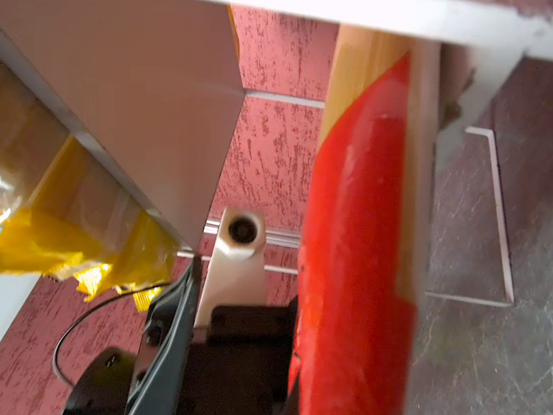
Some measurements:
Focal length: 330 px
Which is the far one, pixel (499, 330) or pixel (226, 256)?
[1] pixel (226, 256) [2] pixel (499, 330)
2
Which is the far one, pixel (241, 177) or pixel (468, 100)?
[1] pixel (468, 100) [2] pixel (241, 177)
2
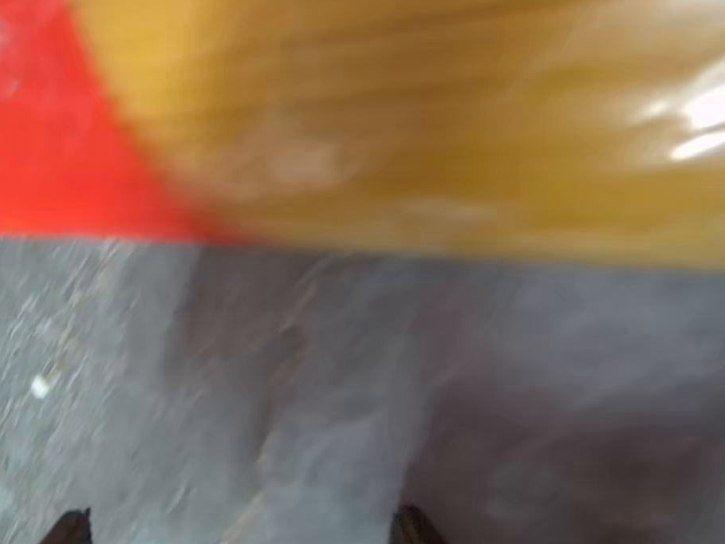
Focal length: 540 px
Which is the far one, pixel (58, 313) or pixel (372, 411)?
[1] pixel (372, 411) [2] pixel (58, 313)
2
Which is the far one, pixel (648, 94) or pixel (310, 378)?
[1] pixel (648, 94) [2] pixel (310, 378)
2
